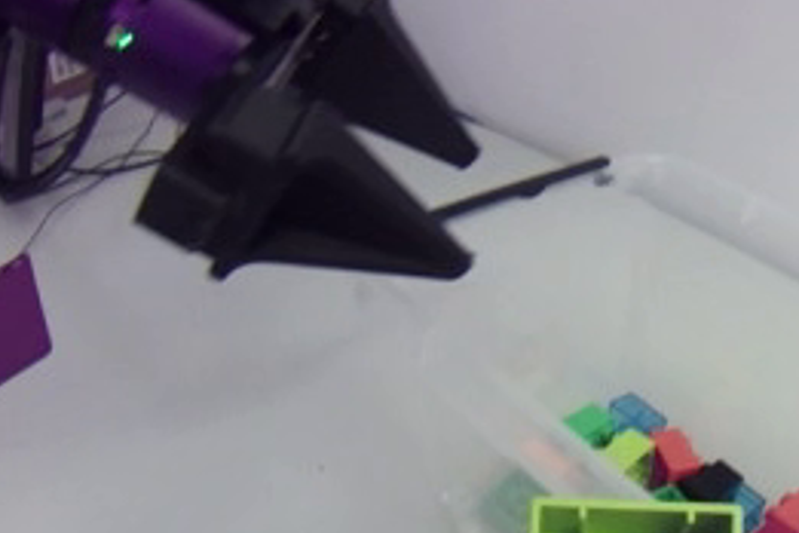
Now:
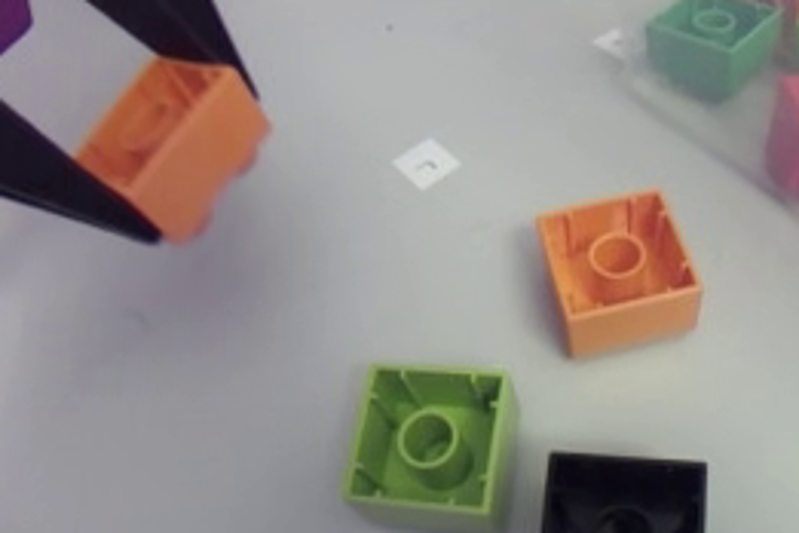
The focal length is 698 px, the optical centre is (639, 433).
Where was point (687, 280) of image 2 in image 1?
out of view
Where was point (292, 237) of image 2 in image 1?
out of view
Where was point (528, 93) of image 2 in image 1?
out of view
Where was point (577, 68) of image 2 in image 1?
[431, 517]
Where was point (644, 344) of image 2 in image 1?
out of view
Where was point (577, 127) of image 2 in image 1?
out of view
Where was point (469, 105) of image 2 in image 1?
out of view
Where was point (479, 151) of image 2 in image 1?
out of view
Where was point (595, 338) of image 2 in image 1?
out of view
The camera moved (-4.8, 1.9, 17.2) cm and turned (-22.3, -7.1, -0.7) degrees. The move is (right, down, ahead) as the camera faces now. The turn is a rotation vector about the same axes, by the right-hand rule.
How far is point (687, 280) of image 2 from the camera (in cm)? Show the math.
In image 1: out of view, so can't triangulate
Depth by eye ≈ 15.7 cm
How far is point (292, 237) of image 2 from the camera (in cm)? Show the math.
In image 1: out of view, so can't triangulate
Depth by eye ≈ 18.5 cm
